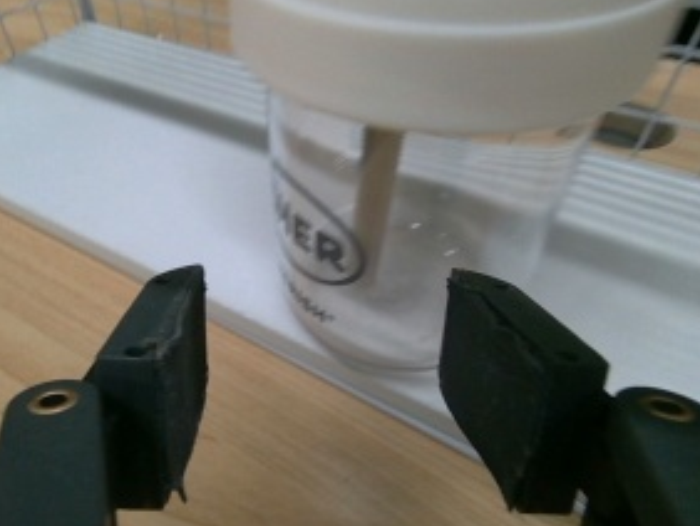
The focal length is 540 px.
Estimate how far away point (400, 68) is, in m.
0.080
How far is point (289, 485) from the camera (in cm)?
15.4
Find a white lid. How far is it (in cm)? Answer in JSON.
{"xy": [460, 63], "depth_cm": 7.8}
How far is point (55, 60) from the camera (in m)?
0.317
